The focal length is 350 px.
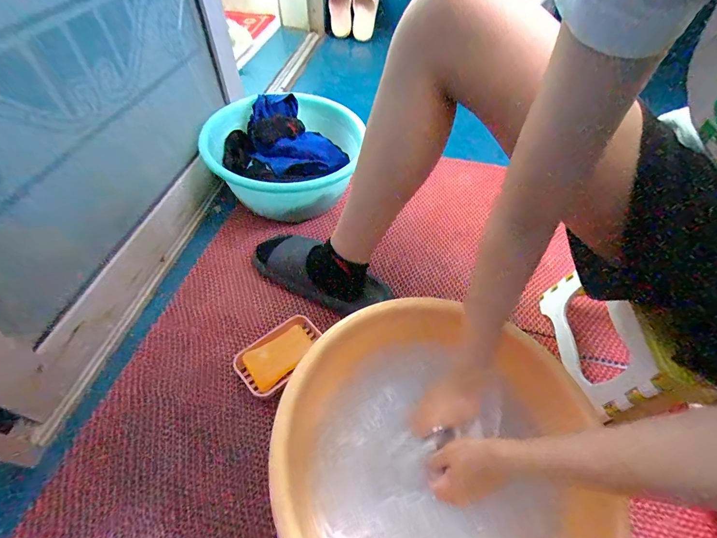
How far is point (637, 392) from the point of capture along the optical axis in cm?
41.0

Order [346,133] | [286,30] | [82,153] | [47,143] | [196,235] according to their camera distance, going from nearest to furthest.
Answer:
[47,143] → [82,153] → [196,235] → [346,133] → [286,30]

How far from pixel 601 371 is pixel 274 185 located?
630mm

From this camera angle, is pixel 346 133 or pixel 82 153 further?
pixel 346 133

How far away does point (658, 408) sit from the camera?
15.10 inches

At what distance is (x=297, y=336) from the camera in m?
0.560

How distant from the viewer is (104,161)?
1.709ft

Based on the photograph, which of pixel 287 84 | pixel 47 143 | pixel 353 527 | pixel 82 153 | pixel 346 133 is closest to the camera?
pixel 353 527

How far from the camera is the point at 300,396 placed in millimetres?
423

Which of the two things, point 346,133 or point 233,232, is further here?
point 346,133

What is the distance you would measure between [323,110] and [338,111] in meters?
0.037

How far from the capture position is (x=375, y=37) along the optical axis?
1.299 m

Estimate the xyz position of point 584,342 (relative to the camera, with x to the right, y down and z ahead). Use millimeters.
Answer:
(388, 126, 596)

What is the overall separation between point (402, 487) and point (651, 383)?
31.3cm

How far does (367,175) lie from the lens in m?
0.515

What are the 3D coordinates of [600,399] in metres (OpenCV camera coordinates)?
(0.315, 0.170, 0.451)

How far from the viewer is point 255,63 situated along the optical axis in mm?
1133

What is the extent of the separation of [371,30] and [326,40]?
7.64 inches

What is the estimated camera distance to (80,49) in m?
0.413

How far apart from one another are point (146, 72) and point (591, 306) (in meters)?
0.822

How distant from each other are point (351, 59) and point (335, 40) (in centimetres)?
7.8

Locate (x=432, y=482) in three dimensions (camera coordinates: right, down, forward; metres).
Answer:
(0.085, 0.248, 0.402)

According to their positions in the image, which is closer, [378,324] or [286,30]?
[378,324]
